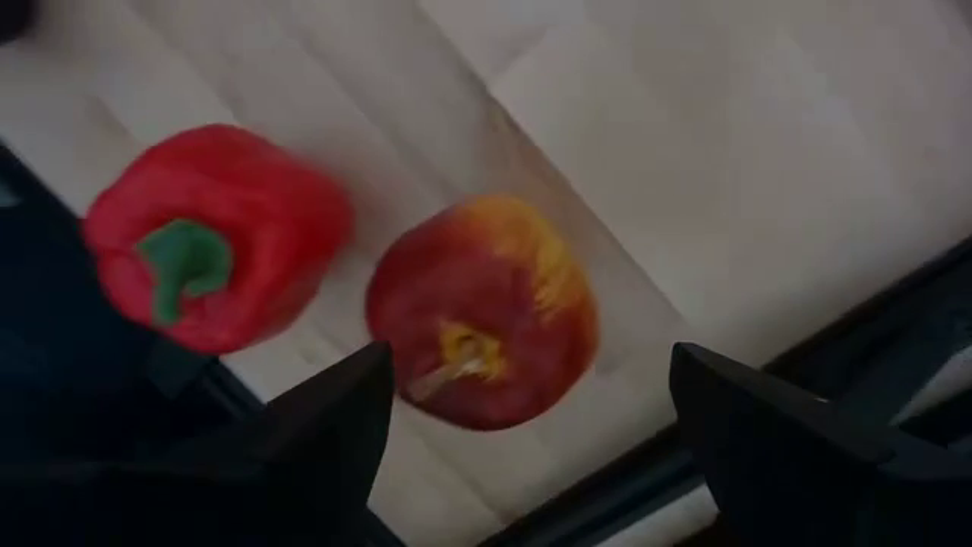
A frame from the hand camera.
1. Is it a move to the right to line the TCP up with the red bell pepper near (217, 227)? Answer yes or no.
no
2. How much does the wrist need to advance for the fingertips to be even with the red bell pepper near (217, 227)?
0.053 m
